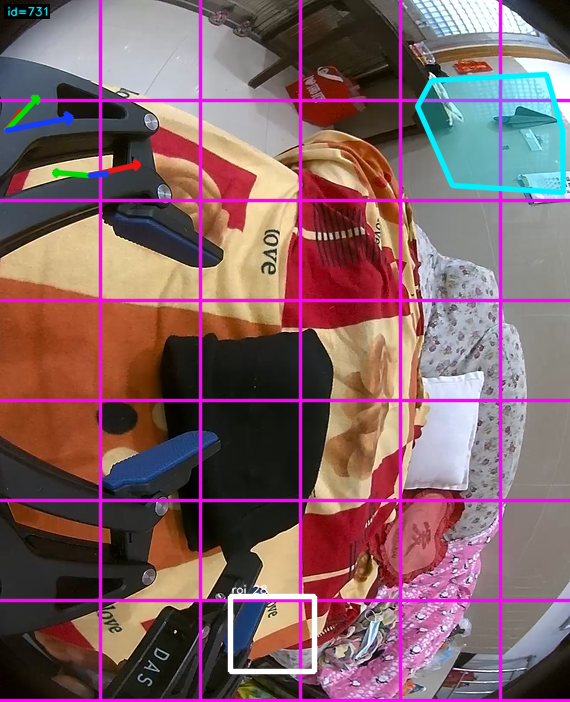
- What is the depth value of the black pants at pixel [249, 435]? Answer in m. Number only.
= 0.21
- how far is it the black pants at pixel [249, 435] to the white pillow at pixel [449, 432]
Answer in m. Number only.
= 0.74
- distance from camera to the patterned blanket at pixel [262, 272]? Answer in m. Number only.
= 0.27
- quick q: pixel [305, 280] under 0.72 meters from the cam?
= yes
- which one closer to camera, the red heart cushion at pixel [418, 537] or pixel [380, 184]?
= pixel [380, 184]
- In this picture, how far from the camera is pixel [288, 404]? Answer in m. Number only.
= 0.23
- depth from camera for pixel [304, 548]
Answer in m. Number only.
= 0.31
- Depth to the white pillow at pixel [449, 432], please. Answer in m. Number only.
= 0.68
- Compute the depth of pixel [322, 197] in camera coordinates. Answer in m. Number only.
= 0.35
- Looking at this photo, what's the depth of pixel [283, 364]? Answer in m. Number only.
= 0.22
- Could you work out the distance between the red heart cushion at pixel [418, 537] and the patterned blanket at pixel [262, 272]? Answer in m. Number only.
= 0.95
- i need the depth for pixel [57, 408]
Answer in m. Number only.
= 0.14
